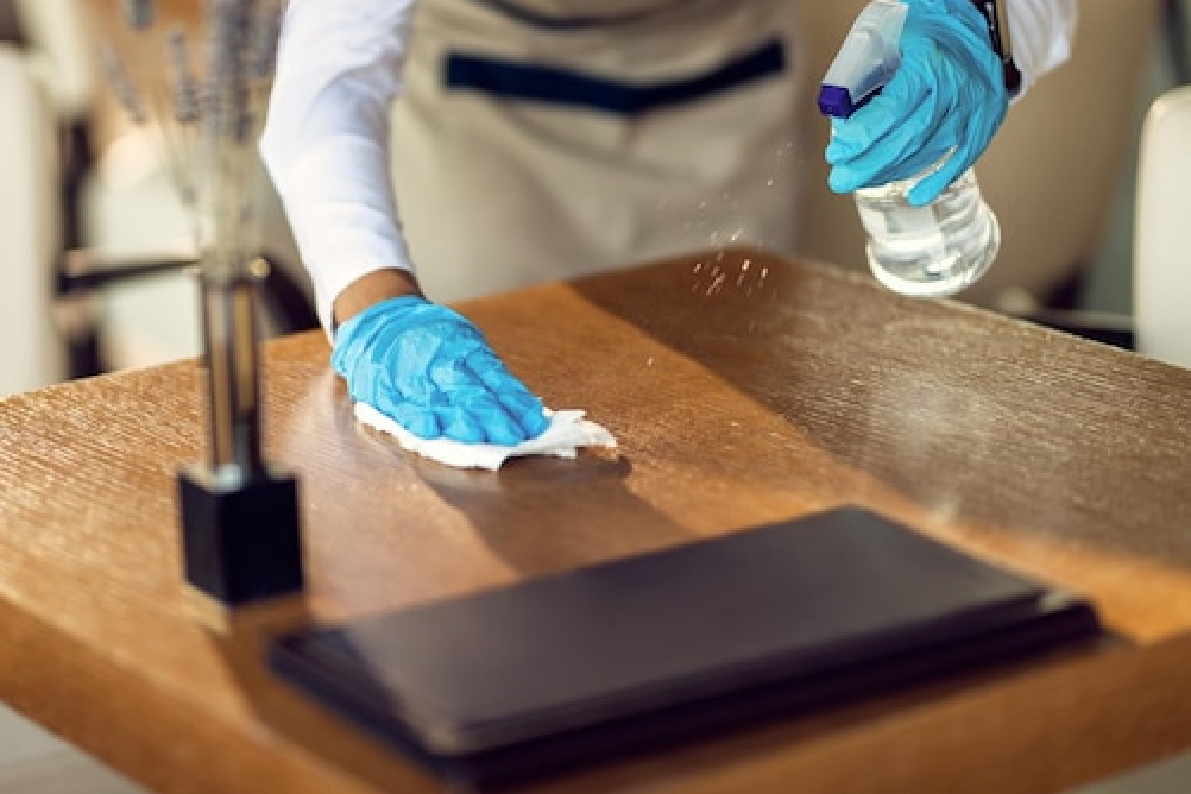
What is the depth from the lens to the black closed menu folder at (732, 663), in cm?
173.6
